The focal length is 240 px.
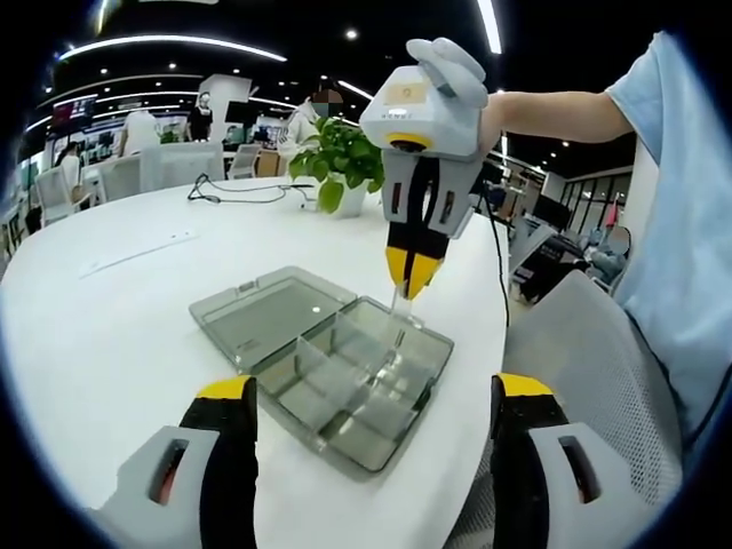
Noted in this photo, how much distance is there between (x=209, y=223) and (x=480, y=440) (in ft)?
2.045

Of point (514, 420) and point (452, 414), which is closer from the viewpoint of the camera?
point (514, 420)

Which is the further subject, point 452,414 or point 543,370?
point 543,370

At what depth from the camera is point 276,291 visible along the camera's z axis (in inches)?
10.83

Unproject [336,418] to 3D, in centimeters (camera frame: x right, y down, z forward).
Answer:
(-2.9, 12.2, 17.6)

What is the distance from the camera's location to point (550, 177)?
4.420 meters

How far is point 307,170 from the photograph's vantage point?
0.601 m

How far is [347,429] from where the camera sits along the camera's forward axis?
6.65 inches

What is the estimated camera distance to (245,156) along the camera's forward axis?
7.530ft

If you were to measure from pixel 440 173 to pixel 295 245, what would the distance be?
0.355 metres

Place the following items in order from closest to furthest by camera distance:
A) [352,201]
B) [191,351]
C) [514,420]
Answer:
[514,420], [191,351], [352,201]

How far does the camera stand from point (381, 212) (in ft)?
2.844

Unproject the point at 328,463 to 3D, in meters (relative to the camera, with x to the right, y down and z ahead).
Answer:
(-0.032, 0.143, 0.137)

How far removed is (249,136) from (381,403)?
3.998 meters

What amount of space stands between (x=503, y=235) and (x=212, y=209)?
1290 millimetres

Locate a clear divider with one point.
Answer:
(400, 307)

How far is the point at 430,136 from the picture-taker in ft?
0.379

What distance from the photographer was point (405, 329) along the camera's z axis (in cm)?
25.2
